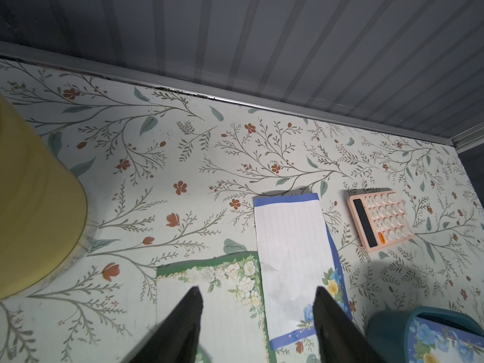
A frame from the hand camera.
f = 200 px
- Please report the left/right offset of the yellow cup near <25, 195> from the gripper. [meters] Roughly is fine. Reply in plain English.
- Measured sideways from the fingers, the position of the yellow cup near <25, 195> is 0.12 meters left.
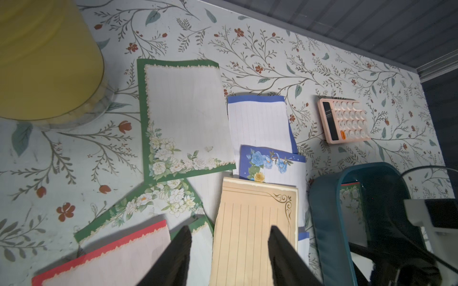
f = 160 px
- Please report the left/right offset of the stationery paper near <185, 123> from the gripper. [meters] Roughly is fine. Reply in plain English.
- Measured sideways from the fingers, the position of the stationery paper near <185, 123> is 0.06 meters left.
